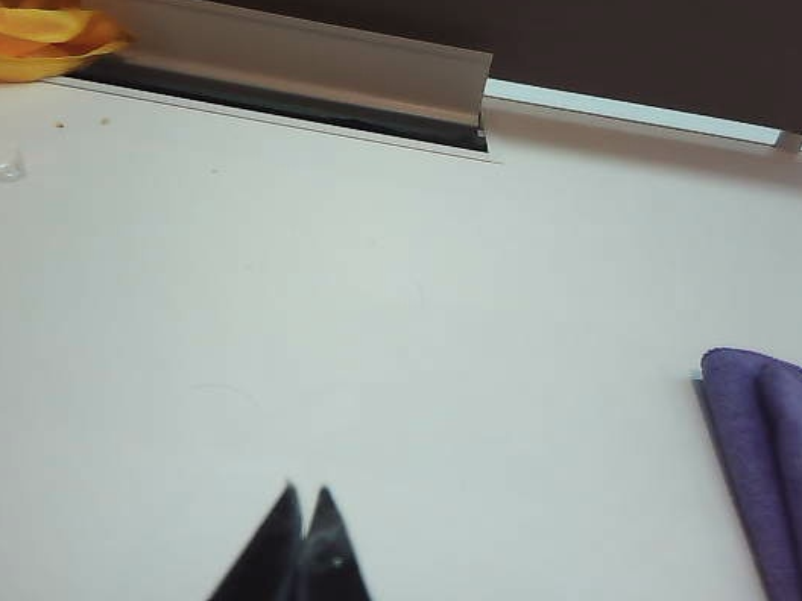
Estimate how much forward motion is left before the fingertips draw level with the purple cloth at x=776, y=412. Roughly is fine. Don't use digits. Seventeen centimetres.
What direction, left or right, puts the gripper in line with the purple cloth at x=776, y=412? Right.
